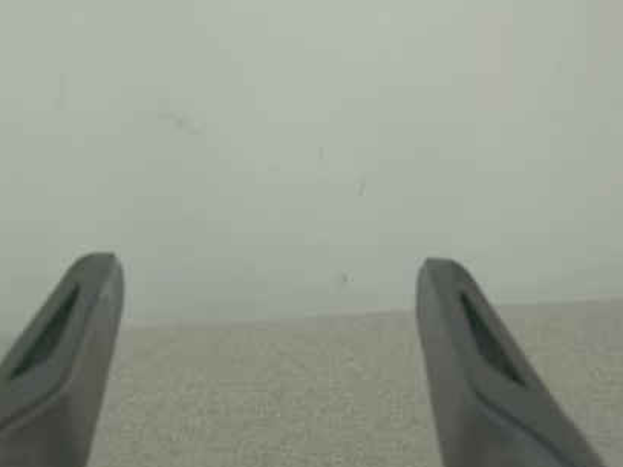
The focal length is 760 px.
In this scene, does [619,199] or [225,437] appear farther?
[619,199]

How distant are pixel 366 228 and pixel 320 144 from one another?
0.090 m

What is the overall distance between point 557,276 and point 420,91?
0.212 meters

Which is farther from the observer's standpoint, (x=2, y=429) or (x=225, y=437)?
(x=225, y=437)

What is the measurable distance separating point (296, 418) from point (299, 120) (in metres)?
0.367

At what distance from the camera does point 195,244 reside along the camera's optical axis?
0.725 m

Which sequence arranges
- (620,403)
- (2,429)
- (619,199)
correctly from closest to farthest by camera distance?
(2,429) < (620,403) < (619,199)

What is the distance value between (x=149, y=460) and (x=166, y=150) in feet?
1.340

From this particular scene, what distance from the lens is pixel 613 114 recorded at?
0.625m

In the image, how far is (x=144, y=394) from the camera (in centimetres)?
38.8

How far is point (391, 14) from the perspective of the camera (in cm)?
61.9

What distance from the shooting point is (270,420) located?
34.8cm

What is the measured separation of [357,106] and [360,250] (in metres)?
0.137

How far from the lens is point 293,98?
656mm

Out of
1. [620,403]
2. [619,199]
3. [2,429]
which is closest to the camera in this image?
[2,429]

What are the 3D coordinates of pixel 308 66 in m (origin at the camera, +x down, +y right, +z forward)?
(-0.144, -0.004, 0.644)

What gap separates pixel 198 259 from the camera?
2.399 ft

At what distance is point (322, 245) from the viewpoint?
708 mm

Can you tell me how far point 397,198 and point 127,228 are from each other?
0.264 metres

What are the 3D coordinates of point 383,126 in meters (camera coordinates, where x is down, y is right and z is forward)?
(-0.094, 0.061, 0.655)

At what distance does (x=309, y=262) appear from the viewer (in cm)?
71.6

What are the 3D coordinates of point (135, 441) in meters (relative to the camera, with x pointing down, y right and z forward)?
(0.097, -0.083, 0.345)
